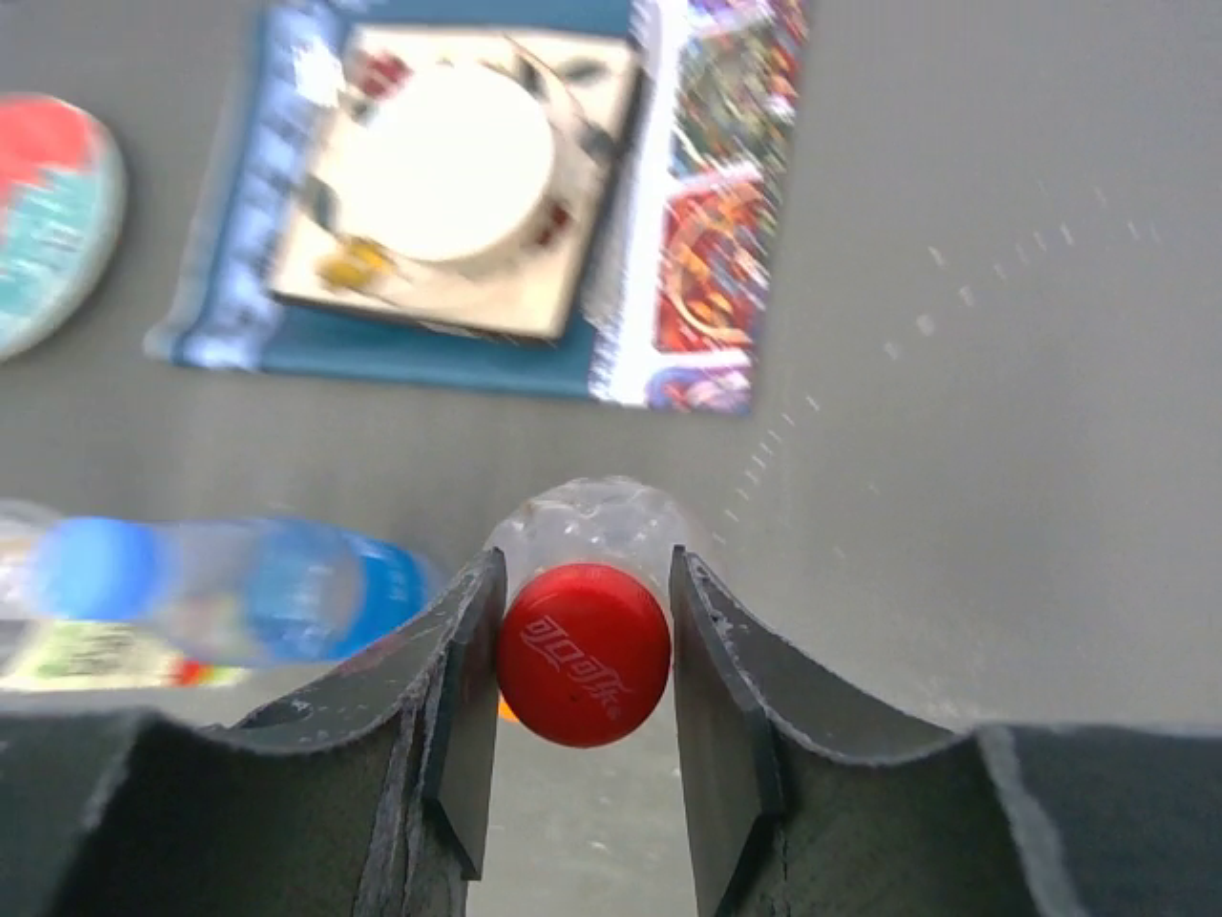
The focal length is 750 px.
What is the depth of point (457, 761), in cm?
8.9
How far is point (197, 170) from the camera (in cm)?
55.5
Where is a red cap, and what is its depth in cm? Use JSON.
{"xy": [583, 650], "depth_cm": 12.2}
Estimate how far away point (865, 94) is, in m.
0.451
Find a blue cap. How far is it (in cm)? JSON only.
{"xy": [100, 568], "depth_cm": 22.7}
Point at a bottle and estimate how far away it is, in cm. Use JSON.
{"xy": [252, 593], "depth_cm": 27.9}
